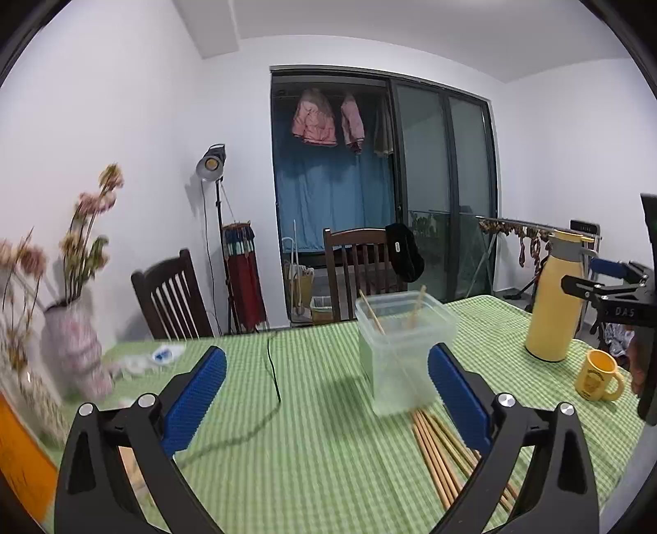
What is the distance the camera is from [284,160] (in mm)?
2816

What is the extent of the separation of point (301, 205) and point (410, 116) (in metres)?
1.693

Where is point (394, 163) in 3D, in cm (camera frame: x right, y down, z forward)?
(61.8, -101.1, 203.5)

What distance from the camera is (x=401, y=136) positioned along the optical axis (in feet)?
6.352

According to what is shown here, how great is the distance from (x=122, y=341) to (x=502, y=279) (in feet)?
10.991

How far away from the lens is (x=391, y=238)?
3.957ft

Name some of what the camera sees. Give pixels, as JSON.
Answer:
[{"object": "yellow jug", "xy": [554, 295]}]

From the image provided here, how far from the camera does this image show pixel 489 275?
2.439 metres

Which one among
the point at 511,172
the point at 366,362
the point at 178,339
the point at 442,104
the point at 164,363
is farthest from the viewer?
the point at 511,172

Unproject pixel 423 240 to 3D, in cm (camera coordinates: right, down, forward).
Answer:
(95.2, -35.0, 232.4)

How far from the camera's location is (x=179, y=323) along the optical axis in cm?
82.1

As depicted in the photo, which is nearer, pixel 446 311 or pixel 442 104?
pixel 446 311

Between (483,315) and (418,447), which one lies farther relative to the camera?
(483,315)

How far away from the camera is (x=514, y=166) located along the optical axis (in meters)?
2.058

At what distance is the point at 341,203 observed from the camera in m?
3.114

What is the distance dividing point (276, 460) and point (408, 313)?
35.0 cm

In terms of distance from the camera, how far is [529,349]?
46.4 centimetres

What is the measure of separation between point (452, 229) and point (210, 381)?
259.4 cm
